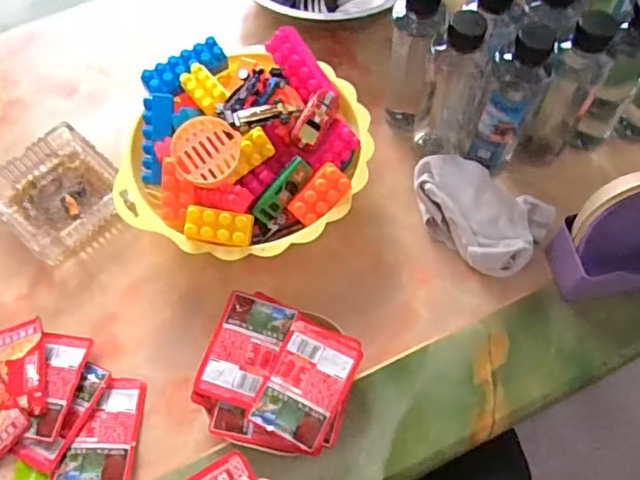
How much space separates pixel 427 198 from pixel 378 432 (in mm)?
233

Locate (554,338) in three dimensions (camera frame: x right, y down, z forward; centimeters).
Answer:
(22.4, 9.4, 53.9)

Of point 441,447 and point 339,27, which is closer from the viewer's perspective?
point 441,447

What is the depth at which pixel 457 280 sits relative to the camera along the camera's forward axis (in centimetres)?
56.7

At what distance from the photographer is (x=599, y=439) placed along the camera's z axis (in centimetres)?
95.0

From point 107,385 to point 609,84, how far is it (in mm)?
551

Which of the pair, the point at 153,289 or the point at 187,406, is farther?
the point at 153,289

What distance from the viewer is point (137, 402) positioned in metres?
0.522

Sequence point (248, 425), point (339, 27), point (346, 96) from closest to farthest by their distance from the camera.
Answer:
1. point (248, 425)
2. point (346, 96)
3. point (339, 27)

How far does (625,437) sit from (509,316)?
57.6cm

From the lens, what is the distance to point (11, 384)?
0.519 meters

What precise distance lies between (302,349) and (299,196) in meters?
0.142

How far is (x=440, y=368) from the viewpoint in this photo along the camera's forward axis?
1.724ft

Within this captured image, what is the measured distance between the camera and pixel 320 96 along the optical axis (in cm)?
54.7

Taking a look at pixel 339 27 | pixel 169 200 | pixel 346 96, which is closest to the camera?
pixel 169 200

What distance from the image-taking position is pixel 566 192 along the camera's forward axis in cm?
60.1

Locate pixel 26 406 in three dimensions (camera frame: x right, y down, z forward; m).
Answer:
(-0.268, 0.152, 0.508)

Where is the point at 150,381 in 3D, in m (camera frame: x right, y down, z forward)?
(-0.161, 0.135, 0.532)

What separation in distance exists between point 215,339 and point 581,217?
0.347 m

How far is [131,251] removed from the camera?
0.606 meters

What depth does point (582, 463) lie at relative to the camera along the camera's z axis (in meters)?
0.939

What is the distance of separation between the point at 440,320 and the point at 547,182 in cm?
20.1

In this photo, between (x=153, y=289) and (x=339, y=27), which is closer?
(x=153, y=289)
